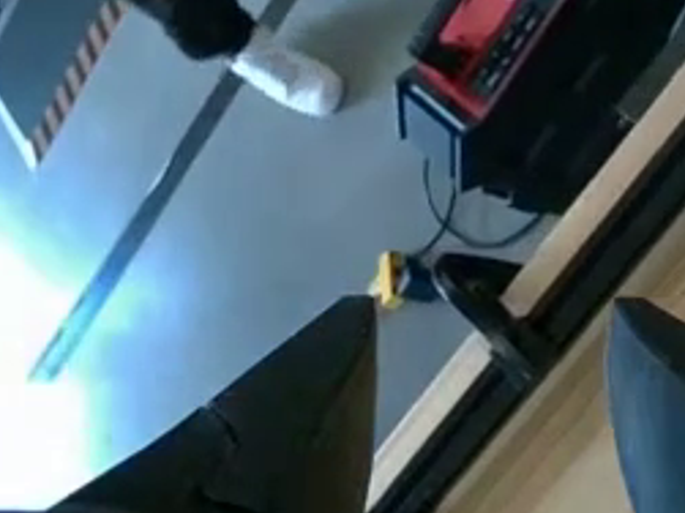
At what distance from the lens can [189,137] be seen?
2.11 meters

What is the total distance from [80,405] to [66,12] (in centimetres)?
112.0

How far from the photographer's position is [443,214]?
5.121ft

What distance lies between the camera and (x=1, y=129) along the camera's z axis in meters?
2.74

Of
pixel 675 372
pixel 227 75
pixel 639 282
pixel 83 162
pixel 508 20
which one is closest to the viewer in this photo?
pixel 675 372

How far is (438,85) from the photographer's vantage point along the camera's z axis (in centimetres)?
106.6

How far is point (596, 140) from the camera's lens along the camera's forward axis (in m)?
1.16

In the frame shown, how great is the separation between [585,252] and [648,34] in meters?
0.78

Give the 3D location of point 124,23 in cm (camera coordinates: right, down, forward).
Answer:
(-57.6, -62.3, 236.9)

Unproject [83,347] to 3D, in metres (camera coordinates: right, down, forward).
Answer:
(-0.639, 0.223, 2.294)

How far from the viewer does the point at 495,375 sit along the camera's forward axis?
43.1 centimetres

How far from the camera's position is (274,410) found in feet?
0.24

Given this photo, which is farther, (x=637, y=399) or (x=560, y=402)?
(x=560, y=402)

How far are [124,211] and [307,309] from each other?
0.71 meters

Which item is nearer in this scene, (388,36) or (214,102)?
(388,36)

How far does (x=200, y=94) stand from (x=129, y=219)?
1.210 ft

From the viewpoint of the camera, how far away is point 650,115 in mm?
405

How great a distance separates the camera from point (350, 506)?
8.8cm

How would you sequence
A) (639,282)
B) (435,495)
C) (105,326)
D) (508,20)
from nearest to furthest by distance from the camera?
(639,282), (435,495), (508,20), (105,326)

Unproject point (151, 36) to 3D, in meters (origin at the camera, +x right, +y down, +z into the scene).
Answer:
(-0.483, -0.563, 2.270)

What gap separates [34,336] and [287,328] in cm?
97.8

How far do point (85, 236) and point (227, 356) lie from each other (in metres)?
0.67
